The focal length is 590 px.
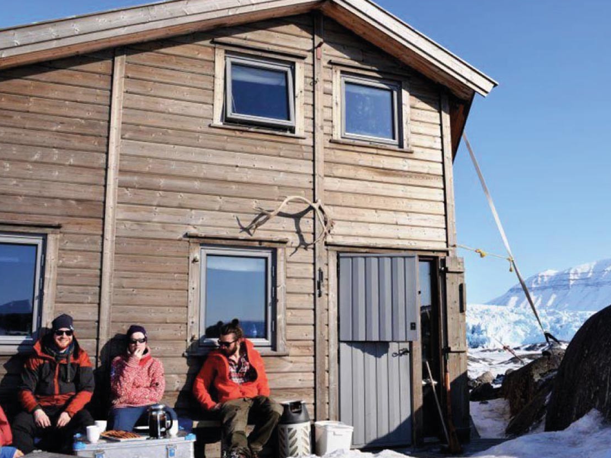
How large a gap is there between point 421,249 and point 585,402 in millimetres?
2481

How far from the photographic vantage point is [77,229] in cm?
590

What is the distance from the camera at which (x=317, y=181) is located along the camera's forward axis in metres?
6.99

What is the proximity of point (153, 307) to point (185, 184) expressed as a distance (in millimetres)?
1379

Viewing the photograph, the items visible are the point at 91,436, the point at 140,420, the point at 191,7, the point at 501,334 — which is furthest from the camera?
the point at 501,334

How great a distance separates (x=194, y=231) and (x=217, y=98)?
62.8 inches

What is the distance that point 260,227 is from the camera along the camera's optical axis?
6648 millimetres

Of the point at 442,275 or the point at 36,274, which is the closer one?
the point at 36,274

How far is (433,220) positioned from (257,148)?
7.98 ft

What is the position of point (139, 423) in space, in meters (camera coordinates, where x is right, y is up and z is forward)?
(-1.53, -1.79, 5.35)

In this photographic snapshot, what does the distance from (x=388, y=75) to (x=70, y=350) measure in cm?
506

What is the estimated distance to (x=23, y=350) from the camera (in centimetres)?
551

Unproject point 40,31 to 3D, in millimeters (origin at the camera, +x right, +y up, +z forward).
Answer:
(-2632, 1961, 5768)

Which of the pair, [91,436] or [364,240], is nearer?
[91,436]

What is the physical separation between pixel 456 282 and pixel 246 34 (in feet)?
13.1

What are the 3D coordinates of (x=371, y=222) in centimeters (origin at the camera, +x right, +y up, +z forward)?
(80, 8, 720)

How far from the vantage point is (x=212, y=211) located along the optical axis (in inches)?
255

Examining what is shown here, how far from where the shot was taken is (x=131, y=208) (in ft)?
20.2

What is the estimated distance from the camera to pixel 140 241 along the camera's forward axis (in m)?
6.13

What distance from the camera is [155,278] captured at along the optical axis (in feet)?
20.1

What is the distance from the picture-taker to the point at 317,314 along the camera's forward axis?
22.2ft

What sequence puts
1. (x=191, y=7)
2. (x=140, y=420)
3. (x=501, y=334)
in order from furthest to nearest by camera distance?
(x=501, y=334), (x=191, y=7), (x=140, y=420)
